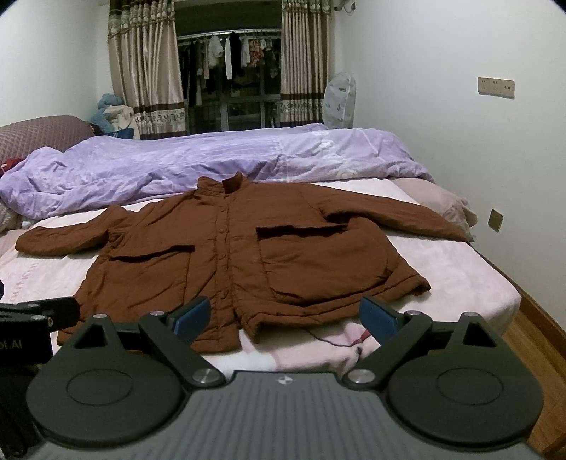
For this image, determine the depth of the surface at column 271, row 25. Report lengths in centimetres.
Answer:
245.2
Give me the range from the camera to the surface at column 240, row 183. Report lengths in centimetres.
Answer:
72.6
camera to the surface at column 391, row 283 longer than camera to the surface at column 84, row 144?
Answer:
no
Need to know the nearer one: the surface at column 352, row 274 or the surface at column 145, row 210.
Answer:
surface at column 352, row 274
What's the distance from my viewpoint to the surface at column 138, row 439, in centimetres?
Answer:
3.3
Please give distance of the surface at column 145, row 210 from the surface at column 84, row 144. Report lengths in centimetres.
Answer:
139.1
